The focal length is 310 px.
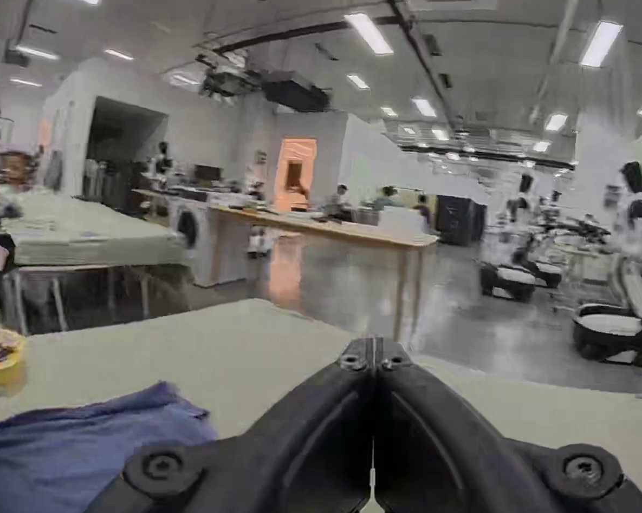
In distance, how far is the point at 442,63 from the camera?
6.574 metres

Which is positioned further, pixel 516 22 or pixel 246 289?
pixel 516 22

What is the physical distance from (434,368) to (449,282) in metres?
3.412

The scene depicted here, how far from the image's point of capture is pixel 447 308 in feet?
9.560

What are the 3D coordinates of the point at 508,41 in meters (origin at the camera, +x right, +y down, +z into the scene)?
(3.967, -4.652, 4.658)

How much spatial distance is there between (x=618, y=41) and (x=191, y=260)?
25.523 feet

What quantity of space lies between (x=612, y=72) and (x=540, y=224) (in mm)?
4022

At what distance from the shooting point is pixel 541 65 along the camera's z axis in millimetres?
4915

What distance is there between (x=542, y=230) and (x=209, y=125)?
24.523ft

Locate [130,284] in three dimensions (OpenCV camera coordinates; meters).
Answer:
(-1.559, 0.275, 2.246)

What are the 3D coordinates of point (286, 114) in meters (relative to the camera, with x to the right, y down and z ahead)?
(-1.036, -3.764, 7.659)

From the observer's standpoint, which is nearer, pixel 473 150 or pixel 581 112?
pixel 581 112

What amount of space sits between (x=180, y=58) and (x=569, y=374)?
8.770 meters

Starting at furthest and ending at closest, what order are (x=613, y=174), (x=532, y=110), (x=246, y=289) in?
(x=532, y=110), (x=613, y=174), (x=246, y=289)

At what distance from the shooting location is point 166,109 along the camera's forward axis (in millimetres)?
6094

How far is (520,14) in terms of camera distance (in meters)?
3.659

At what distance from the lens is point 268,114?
7.608m

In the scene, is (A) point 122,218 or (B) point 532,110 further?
(B) point 532,110

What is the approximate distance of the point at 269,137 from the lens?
7.763 metres

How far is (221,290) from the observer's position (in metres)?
2.701

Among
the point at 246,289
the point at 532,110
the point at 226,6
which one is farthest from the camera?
the point at 532,110

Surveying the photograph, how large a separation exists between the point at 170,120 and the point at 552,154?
9.519m

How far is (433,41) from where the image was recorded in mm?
5732
